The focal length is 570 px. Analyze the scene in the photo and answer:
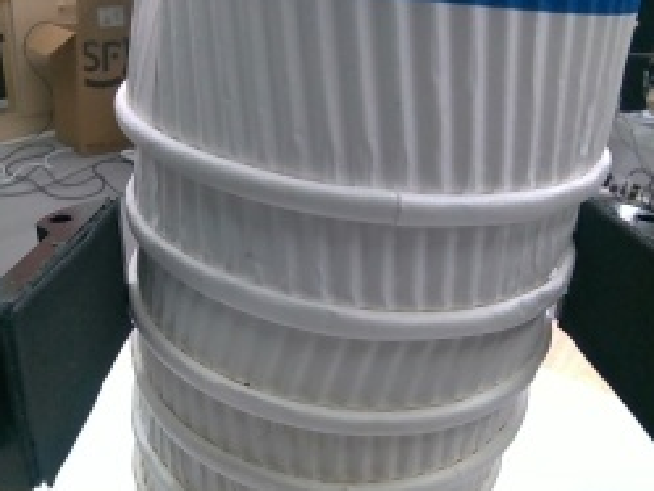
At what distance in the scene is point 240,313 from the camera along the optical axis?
69 millimetres

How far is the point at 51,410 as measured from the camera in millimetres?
73

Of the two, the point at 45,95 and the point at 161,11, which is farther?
the point at 45,95

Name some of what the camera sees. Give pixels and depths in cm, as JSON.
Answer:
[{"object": "cup rims", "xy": [355, 305], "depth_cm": 6.4}]

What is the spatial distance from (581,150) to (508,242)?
0.045 ft

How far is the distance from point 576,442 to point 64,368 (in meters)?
0.436

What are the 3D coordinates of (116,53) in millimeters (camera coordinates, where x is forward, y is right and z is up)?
(2287, -875, 797)

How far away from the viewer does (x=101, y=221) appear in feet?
0.289

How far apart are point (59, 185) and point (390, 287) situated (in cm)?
231.1

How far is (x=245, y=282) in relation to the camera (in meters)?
0.066

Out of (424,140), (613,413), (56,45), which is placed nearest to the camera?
(424,140)

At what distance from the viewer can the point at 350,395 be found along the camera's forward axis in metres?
0.071

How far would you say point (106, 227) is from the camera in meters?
0.089

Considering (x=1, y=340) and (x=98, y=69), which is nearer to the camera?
(x=1, y=340)

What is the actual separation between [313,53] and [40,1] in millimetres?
2802

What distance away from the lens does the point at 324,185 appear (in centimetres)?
5.9

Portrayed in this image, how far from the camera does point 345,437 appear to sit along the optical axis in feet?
0.243

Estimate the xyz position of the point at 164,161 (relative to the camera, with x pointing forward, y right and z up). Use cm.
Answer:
(6.5, -1.9, 1.0)
